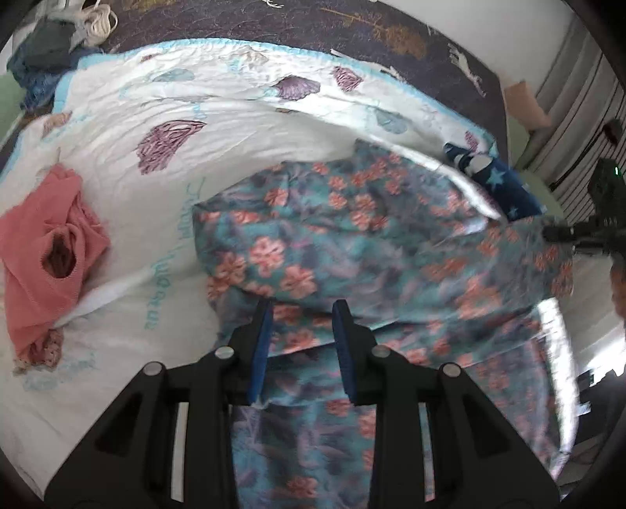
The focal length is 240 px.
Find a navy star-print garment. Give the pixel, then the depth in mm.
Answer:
(497, 183), 378 mm

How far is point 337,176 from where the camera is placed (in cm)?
21.8

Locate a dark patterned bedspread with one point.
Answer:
(313, 23)

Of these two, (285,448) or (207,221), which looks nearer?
(285,448)

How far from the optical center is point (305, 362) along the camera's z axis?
120 millimetres

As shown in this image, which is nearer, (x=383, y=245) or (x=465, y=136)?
(x=383, y=245)

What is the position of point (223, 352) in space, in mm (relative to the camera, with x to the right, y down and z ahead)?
(-27, 36, 75)

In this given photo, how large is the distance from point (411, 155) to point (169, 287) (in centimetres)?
37.0

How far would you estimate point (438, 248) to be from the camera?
8.02 inches

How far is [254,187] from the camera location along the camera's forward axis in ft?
0.595

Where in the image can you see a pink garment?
(42, 250)

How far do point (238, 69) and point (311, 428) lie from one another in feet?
2.061

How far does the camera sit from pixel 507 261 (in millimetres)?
248

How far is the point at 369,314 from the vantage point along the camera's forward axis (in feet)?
0.479

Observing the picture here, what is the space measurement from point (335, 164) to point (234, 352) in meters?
0.203

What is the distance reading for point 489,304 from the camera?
0.615 feet

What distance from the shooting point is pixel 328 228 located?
0.177 m

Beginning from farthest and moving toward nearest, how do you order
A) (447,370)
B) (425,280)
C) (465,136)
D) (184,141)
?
(465,136) → (184,141) → (425,280) → (447,370)

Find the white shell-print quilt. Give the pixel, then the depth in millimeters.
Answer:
(219, 117), 287 millimeters

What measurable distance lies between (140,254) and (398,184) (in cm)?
27.1

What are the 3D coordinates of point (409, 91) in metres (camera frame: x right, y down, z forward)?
(0.333, -0.485, 0.579)
